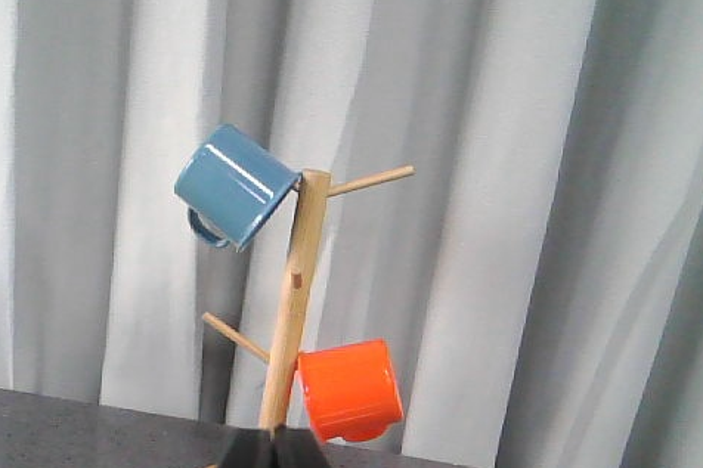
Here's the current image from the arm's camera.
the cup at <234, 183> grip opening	6.8 centimeters
